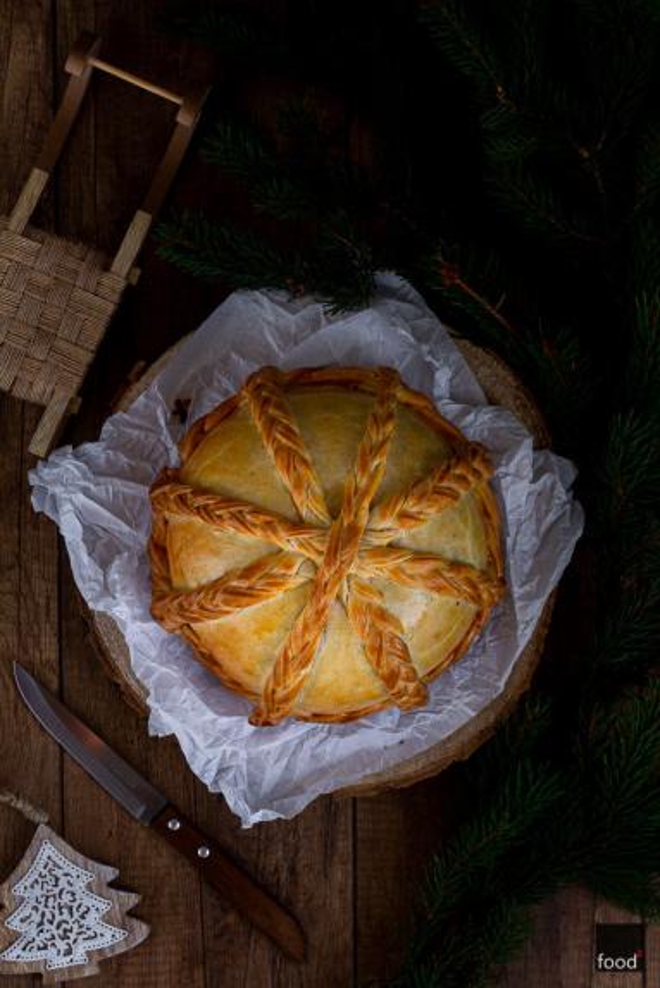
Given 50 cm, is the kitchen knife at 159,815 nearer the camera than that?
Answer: no
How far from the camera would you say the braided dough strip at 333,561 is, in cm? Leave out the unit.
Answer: 94.9
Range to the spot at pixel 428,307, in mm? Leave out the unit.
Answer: 1081
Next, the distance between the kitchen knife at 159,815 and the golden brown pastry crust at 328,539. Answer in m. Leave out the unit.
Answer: 0.284
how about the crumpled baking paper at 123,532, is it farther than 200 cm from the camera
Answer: no
